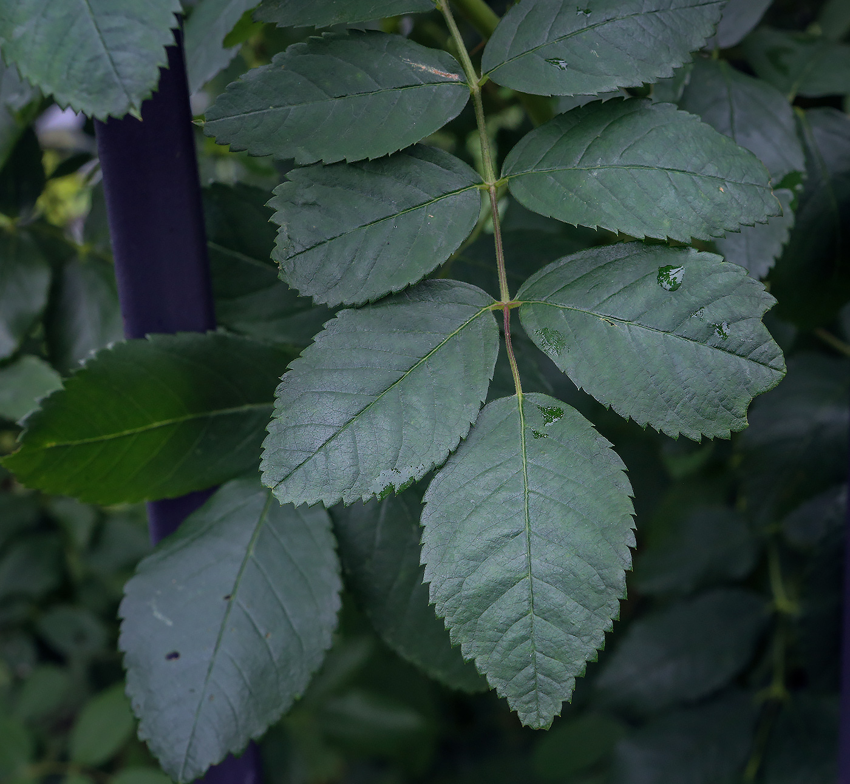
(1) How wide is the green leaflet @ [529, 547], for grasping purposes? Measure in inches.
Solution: about 1.2 in
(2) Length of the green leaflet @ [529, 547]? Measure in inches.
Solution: about 1.9 in
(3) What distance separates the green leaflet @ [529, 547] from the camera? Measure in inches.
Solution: about 6.2 in
